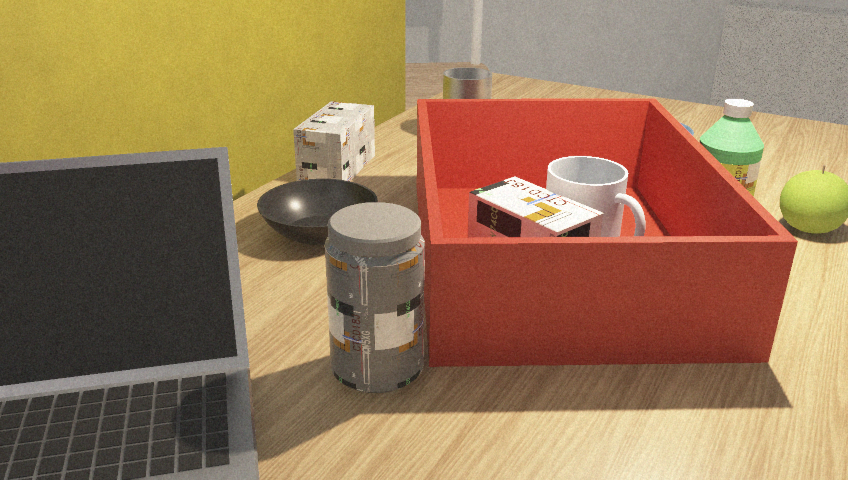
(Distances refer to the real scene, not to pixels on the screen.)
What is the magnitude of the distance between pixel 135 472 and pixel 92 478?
29 mm

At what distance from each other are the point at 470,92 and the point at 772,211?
0.431m

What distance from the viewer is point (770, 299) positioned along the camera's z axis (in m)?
0.683

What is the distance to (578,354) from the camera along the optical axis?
2.302 ft

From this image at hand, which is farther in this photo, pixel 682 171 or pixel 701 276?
pixel 682 171

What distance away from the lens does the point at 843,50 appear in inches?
107.48

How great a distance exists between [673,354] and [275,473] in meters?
0.354

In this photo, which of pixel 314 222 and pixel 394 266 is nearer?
pixel 394 266

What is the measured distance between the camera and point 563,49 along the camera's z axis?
10.677ft

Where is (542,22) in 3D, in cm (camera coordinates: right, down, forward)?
(47.0, -86.2, 319.6)

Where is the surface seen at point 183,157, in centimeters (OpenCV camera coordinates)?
(-19.8, -6.8, 66.5)

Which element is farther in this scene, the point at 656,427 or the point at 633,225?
the point at 633,225

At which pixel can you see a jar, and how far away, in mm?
(375, 296), 619 mm

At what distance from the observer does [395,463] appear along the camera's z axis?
1.947 feet

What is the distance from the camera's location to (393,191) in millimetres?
1047

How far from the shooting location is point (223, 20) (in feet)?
3.881

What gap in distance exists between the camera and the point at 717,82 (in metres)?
2.969

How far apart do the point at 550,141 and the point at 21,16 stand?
636mm
